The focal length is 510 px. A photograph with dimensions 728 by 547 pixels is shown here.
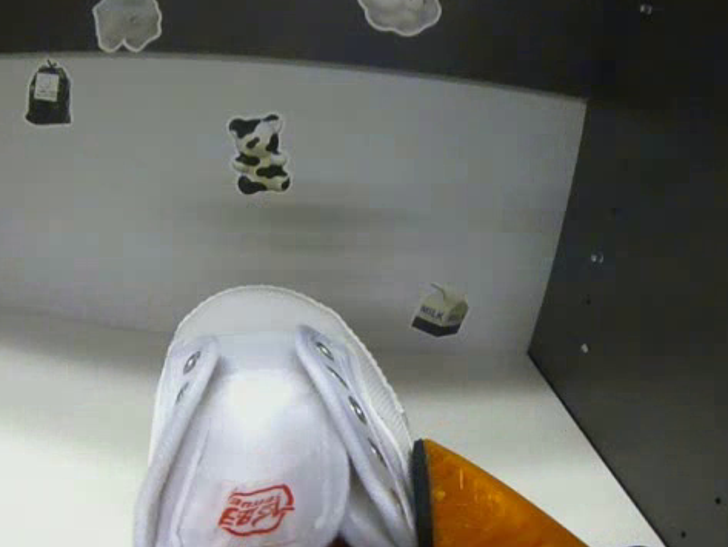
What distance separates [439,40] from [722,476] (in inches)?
12.12

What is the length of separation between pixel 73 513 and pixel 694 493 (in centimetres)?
28.8

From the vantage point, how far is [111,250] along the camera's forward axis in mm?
320

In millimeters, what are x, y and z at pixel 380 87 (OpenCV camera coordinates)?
(9, -127, 278)

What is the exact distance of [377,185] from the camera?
1.009 ft

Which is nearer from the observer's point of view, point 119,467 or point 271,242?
point 119,467

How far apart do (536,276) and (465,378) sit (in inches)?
3.89

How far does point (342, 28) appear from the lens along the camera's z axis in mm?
260

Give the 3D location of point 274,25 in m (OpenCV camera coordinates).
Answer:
(-0.056, -0.166, 0.257)

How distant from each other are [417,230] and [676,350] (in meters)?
0.184

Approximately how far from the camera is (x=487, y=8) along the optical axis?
255 millimetres

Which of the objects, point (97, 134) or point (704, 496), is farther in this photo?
point (97, 134)

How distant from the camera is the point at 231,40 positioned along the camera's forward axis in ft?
0.852

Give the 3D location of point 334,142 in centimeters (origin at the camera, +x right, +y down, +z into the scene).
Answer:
(-1.9, -9.1, 29.3)

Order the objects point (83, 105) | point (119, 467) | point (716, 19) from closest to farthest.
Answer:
1. point (716, 19)
2. point (119, 467)
3. point (83, 105)

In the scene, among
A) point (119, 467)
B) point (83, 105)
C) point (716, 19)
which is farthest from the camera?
point (83, 105)

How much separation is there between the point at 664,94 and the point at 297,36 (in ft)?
0.704

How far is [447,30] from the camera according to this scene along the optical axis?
0.860ft

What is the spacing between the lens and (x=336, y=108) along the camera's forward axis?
283 mm

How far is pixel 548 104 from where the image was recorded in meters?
0.286

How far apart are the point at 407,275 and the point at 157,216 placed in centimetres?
17.6

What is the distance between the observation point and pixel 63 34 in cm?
24.4
